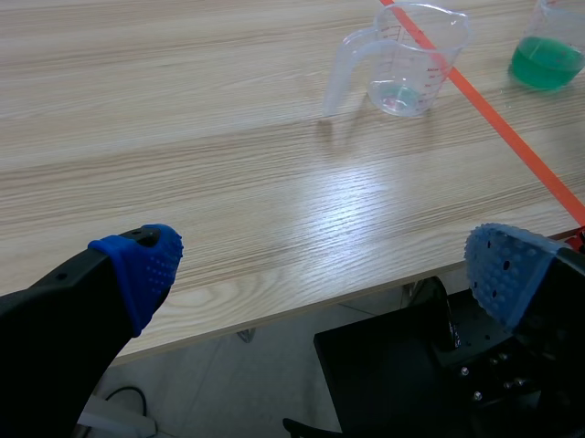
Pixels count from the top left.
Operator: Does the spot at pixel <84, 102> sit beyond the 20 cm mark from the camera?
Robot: Yes
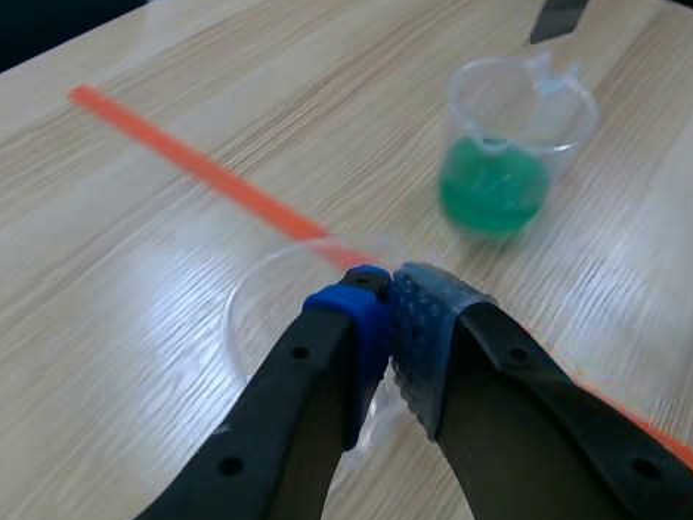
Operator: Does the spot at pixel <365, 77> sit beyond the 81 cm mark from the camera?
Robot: No
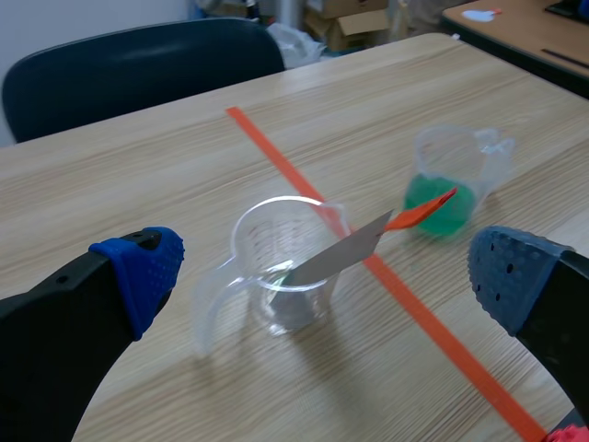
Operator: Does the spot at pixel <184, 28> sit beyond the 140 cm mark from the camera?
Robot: No
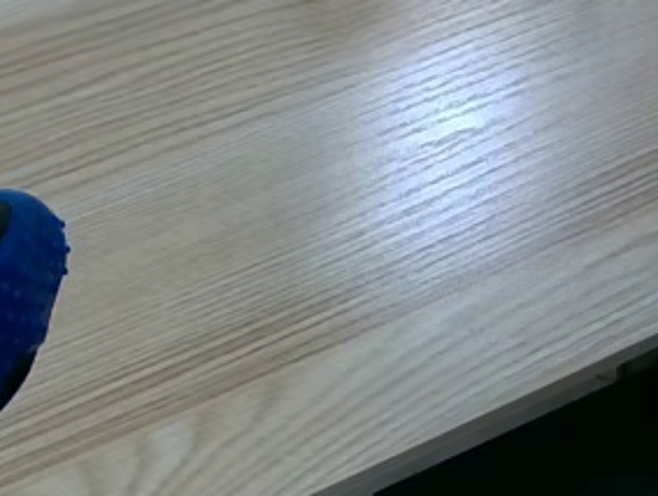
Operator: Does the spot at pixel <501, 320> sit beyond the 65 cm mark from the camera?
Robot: No
